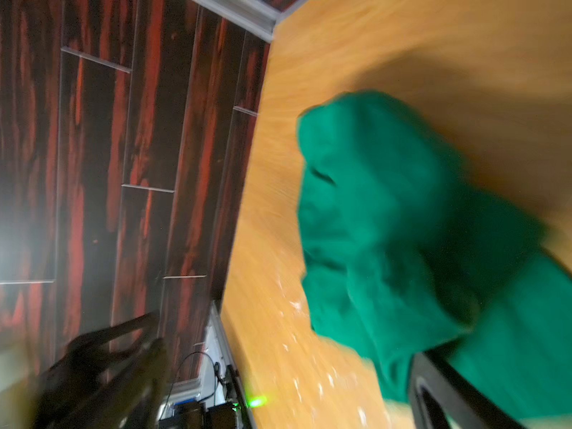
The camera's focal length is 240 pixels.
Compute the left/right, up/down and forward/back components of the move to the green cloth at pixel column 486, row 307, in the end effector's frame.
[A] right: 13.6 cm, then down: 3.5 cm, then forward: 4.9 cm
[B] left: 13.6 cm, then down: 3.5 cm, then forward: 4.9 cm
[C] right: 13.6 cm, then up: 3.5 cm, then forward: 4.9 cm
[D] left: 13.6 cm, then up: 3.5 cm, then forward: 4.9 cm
A
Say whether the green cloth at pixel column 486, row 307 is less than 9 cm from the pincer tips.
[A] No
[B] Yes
A
